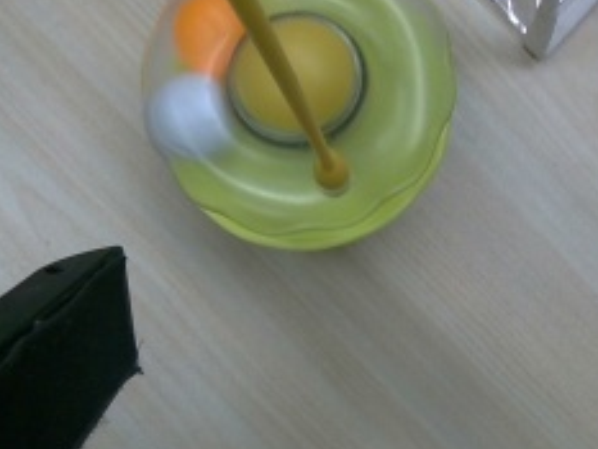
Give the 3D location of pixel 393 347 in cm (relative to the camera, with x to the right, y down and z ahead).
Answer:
(3.4, 4.4, 19.8)

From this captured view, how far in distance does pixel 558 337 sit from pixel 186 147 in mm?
148

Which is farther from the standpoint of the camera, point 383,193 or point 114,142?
point 114,142

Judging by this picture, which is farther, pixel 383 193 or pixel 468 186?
pixel 468 186

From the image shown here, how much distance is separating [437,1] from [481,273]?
0.103 metres

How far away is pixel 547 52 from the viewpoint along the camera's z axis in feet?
0.673

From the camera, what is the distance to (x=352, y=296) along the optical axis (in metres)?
0.199

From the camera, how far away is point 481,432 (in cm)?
19.7

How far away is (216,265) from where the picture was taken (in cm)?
20.0

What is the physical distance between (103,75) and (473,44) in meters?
0.135

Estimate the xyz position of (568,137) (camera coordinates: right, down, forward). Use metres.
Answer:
(0.103, -0.033, 0.203)

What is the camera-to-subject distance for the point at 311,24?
0.159m

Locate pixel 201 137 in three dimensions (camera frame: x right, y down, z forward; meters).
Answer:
(-0.027, -0.025, 0.161)

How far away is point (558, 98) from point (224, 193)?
5.22 inches

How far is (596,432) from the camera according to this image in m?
0.197

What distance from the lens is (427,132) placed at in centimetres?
15.9

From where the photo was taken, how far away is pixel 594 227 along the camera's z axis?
0.660 feet

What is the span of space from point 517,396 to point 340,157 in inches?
4.48

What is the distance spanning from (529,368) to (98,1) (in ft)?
0.673

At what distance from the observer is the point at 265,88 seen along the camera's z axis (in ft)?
0.507
